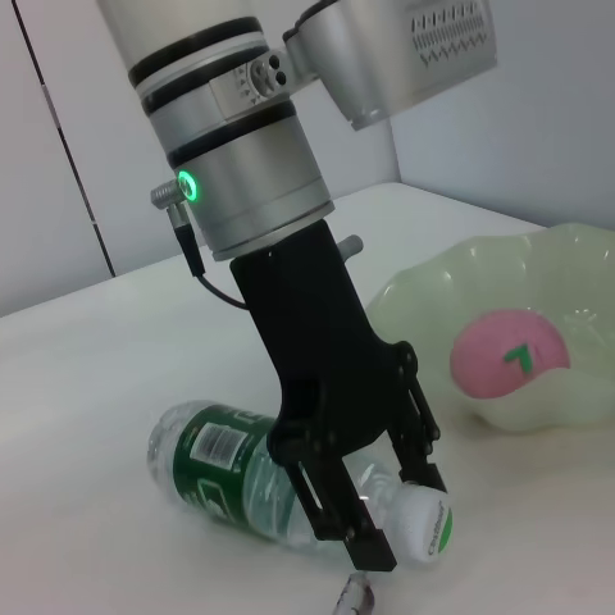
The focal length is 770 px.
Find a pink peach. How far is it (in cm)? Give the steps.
Position in the image: (509, 367)
Edges: (451, 374), (555, 328)
Span in the image = √((555 - 451)² + (374 - 328)²) = 114 px
True span ≈ 6.5 cm
Depth = focal length · true span / span in the image = 770 · 6.5 / 114 = 43.9 cm
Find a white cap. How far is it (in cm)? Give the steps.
Position in the image: (427, 527)
Edges: (410, 564), (428, 487)
Span in the image = √((428 - 410)² + (564 - 487)²) = 79 px
True span ≈ 3.6 cm
Depth = focal length · true span / span in the image = 770 · 3.6 / 79 = 35.1 cm
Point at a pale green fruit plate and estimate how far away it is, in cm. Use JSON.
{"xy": [597, 264], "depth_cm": 54.1}
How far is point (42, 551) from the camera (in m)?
0.455
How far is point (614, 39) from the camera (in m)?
0.593
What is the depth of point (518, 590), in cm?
35.2
